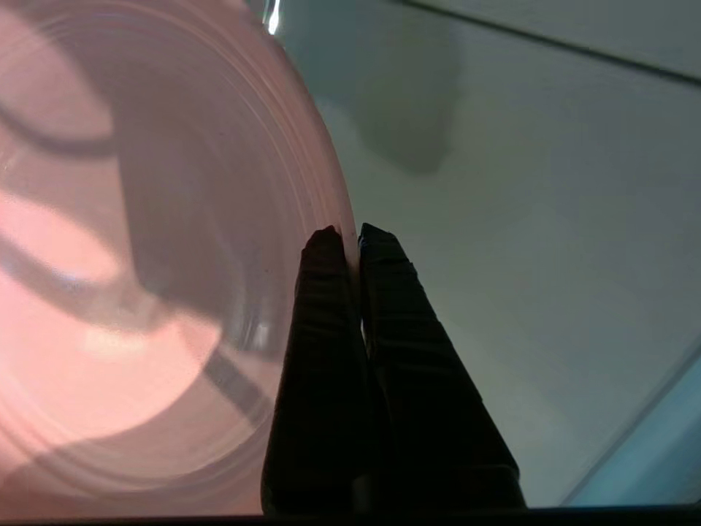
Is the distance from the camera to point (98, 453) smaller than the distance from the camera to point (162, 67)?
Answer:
No
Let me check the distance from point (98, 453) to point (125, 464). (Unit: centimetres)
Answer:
Somewhere around 1.5cm.
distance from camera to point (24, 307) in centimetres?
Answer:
Roughly 19.4cm from the viewpoint.
